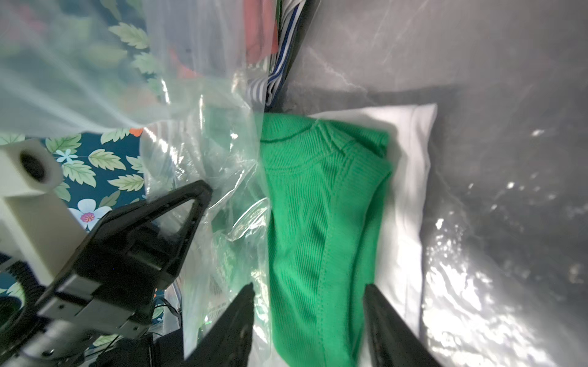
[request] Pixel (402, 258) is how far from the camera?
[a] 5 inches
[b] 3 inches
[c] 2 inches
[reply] [a] 5 inches
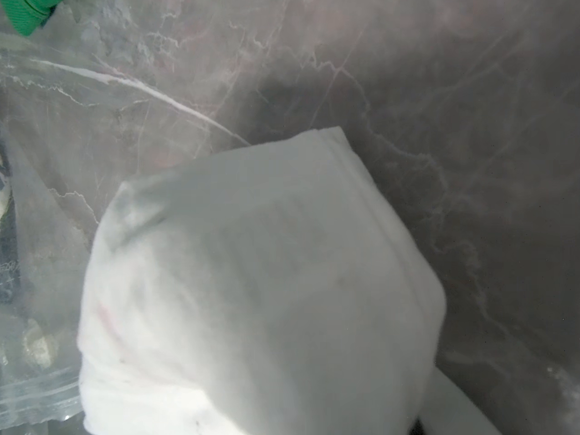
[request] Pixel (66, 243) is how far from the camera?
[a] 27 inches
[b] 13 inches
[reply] [b] 13 inches
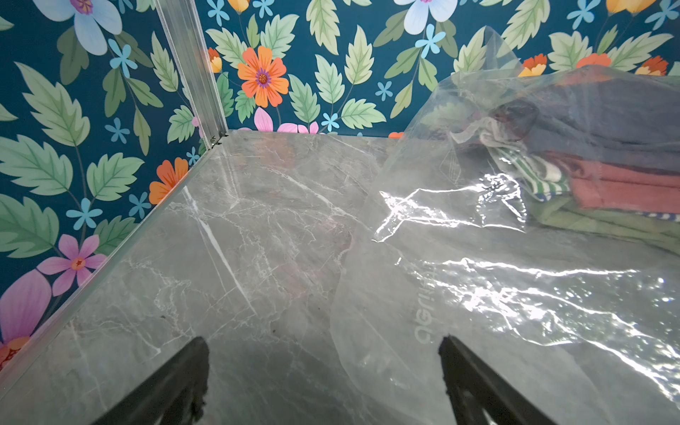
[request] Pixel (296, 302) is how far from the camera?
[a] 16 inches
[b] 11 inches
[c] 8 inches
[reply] [c] 8 inches
